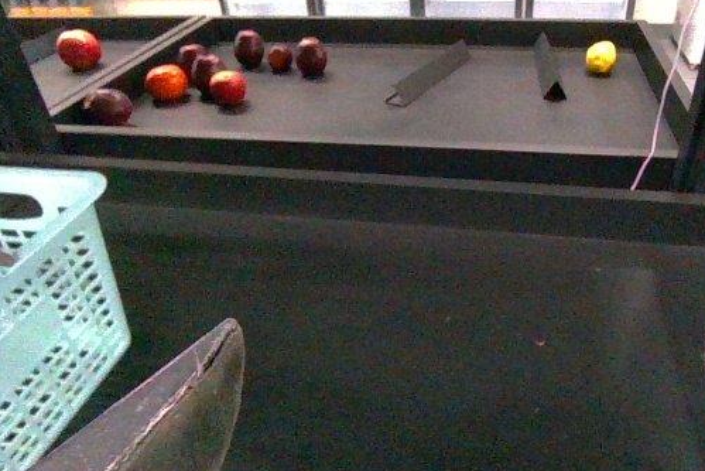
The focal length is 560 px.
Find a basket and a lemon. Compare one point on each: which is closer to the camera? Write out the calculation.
Basket: pixel (41, 297), depth ≈ 45.7 cm
Lemon: pixel (601, 54), depth ≈ 129.4 cm
Depths: 45.7 < 129.4
Closer to the camera: basket
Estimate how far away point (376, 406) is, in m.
0.568
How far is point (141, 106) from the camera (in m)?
1.232
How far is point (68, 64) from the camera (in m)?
1.450
